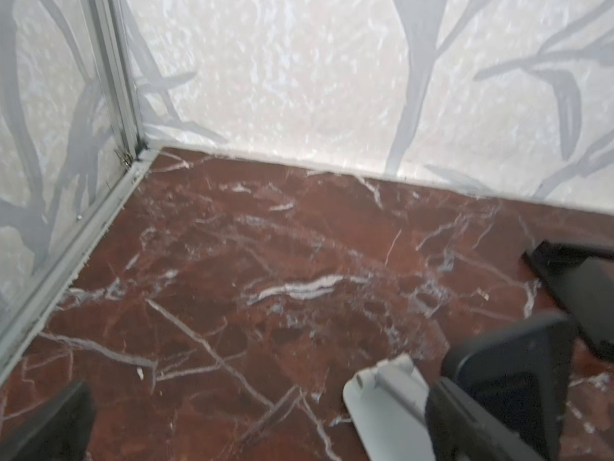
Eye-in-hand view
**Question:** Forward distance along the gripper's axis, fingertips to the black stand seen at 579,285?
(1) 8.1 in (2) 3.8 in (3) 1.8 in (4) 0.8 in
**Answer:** 1

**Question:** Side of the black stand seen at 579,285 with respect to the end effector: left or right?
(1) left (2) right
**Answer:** 2

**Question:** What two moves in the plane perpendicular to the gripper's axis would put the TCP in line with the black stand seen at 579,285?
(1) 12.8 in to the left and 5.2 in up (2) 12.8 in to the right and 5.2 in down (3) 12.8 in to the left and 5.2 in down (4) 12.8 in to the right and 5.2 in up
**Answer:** 2

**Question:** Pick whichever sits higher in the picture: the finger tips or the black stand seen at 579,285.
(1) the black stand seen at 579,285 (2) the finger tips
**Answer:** 1

